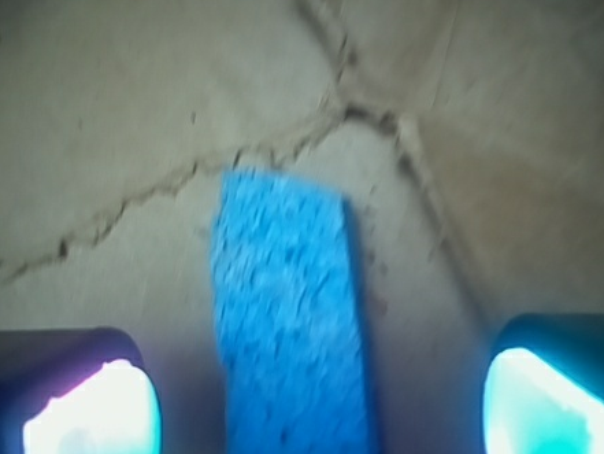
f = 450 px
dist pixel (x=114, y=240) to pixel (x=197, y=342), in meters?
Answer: ~0.029 meters
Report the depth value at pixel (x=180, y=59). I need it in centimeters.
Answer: Maybe 10.6 centimeters.
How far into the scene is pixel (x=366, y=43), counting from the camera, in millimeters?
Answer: Roughly 101 millimeters from the viewpoint.
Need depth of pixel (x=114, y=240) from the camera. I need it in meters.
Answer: Maybe 0.101 meters.
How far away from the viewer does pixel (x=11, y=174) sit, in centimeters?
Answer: The depth is 10.4 centimeters.
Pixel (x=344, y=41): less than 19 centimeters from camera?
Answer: Yes
